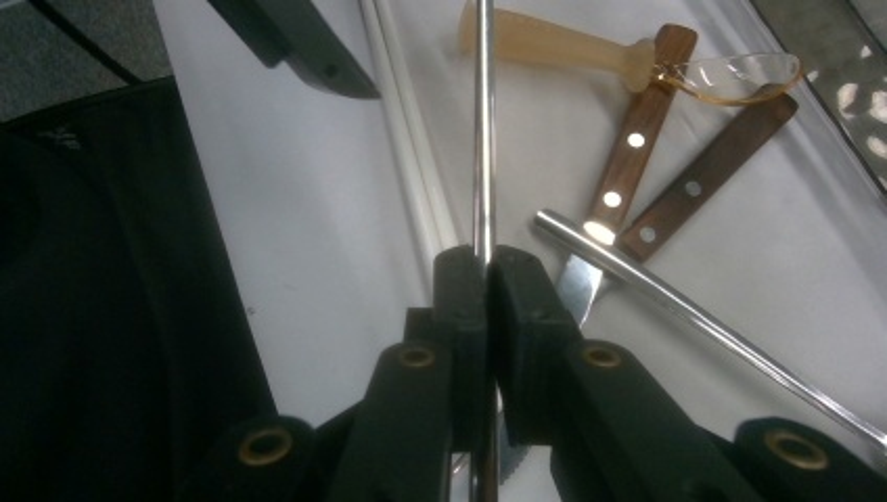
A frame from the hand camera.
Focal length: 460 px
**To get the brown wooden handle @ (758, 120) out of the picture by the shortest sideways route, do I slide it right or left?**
right

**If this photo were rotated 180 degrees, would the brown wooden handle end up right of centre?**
no

